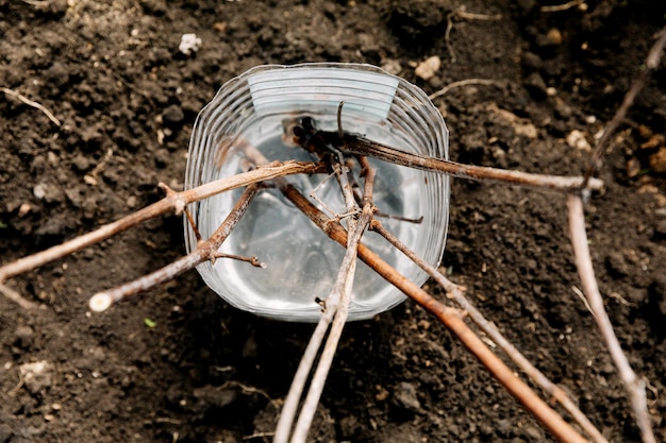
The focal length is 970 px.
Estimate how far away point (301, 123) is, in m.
0.586
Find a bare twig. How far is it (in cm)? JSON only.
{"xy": [182, 262], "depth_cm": 43.7}
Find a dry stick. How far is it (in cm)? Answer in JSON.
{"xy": [462, 169], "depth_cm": 46.7}
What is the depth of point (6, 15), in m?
0.590
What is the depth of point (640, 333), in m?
0.597
